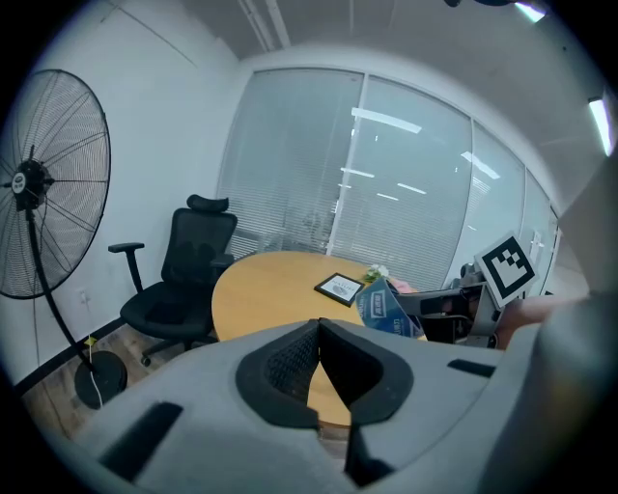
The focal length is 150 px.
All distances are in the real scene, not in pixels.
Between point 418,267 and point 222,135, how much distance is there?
6.552 feet

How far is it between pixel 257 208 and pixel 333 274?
2.707ft

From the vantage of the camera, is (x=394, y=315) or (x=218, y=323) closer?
(x=394, y=315)

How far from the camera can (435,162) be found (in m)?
0.84

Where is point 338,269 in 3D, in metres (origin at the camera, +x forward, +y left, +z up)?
(0.796, -0.149, -0.126)

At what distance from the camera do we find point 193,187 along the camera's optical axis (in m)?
0.93

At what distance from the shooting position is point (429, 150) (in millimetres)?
830

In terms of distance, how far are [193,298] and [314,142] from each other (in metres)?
1.30

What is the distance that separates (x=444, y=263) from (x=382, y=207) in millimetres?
756

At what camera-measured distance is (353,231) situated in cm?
103.9

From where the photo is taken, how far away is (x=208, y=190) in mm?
1046

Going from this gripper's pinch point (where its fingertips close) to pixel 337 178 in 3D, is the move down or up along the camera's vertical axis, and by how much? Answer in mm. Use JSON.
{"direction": "up", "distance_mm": 548}

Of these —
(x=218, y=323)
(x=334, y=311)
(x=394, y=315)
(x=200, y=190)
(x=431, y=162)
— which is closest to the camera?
(x=394, y=315)

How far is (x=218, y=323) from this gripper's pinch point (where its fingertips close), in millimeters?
303

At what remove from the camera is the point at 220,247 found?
0.93m

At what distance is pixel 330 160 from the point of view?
96.8cm

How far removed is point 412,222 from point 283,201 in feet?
3.28

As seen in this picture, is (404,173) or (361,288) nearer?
(361,288)

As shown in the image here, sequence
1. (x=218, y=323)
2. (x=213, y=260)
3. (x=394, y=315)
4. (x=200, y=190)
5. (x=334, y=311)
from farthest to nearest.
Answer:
(x=200, y=190), (x=213, y=260), (x=334, y=311), (x=218, y=323), (x=394, y=315)

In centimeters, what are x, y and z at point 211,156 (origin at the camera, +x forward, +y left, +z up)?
(96.7, 83.5, 76.0)

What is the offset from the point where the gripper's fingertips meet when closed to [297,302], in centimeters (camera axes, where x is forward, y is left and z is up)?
(32.9, 5.1, -12.1)

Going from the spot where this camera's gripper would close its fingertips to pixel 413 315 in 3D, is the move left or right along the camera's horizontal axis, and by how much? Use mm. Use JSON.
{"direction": "right", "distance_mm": 125}

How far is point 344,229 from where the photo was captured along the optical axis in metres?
1.04

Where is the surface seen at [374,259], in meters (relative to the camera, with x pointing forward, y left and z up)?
(1.062, -0.478, -0.092)

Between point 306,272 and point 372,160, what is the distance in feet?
3.00

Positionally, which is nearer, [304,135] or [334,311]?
[334,311]

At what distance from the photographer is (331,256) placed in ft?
3.46
